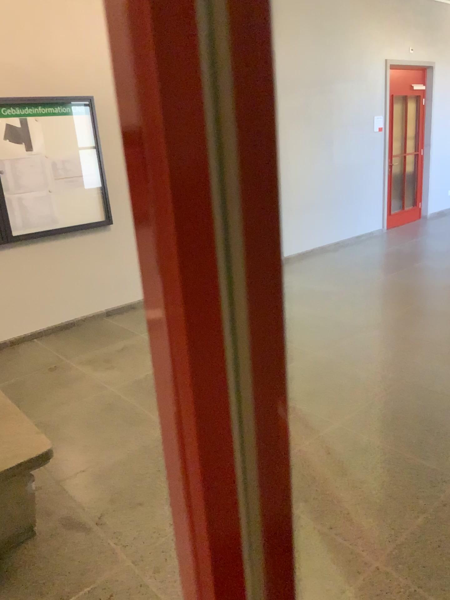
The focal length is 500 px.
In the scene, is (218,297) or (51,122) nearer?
(218,297)

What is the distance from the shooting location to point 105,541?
81.3 inches

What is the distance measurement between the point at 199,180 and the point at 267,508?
0.66 ft

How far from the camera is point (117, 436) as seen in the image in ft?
9.30

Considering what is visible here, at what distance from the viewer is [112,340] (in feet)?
14.0

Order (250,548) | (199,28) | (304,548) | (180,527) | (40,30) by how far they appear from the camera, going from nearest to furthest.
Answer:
(199,28), (250,548), (180,527), (304,548), (40,30)

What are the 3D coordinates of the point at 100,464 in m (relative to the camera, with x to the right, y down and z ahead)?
(-0.64, 0.88, 2.58)

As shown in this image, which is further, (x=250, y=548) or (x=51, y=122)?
(x=51, y=122)

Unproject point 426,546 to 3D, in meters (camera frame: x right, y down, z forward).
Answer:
(0.77, 0.96, 1.89)

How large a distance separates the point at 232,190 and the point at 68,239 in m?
4.50

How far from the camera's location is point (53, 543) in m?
2.08

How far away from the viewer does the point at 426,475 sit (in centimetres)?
223

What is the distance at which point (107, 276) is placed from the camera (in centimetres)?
482

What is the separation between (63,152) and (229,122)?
449 centimetres

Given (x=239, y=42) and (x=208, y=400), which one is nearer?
(x=239, y=42)

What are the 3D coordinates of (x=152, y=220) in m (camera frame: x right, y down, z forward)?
(-0.05, -0.05, 0.33)

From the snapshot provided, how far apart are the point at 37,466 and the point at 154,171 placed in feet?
6.63

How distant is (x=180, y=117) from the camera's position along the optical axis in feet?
0.72

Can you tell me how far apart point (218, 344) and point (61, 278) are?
4520mm

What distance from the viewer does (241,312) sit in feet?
0.85

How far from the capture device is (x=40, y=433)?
2.15 metres

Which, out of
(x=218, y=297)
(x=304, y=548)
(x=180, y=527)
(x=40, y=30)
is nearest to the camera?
(x=218, y=297)

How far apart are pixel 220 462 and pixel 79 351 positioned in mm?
3976
